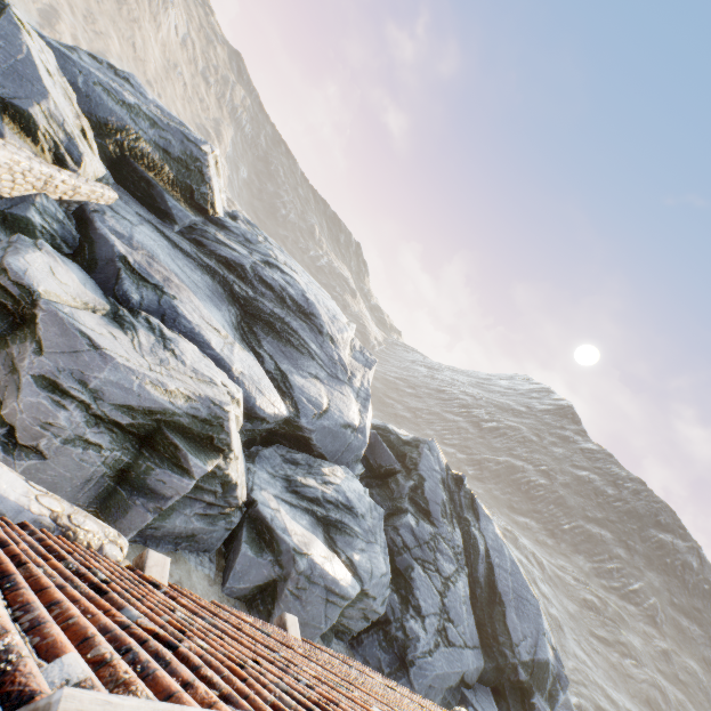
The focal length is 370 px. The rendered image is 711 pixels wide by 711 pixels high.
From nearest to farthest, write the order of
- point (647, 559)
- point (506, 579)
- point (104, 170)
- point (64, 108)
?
point (64, 108) < point (104, 170) < point (506, 579) < point (647, 559)

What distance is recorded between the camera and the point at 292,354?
16.9 metres

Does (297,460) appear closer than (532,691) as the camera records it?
Yes

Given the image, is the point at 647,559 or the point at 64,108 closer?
the point at 64,108

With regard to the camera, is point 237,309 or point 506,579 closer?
point 237,309

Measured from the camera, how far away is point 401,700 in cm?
451

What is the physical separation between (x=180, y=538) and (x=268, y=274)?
39.6ft

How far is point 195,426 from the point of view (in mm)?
8398

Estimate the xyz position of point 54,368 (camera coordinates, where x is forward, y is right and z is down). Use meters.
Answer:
(6.52, -5.39, 0.22)

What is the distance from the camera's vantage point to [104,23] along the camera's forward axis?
78.3 metres

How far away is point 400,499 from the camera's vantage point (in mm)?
19025

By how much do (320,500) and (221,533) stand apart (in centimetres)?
390

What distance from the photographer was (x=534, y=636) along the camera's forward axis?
1783 cm

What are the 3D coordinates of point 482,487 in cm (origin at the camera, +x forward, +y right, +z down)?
(7581, 2619, 2741)

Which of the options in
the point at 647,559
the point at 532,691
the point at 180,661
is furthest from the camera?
the point at 647,559

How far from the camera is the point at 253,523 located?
11127mm

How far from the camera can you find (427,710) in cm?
484

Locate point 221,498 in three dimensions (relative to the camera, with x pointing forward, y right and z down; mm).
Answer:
(9948, -3639, 3881)

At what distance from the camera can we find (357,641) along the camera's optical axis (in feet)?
45.6

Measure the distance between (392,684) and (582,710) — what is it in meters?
41.4

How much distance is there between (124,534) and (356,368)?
14.2 m

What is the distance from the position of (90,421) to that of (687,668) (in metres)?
88.5

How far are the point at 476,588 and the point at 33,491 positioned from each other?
19.5 m
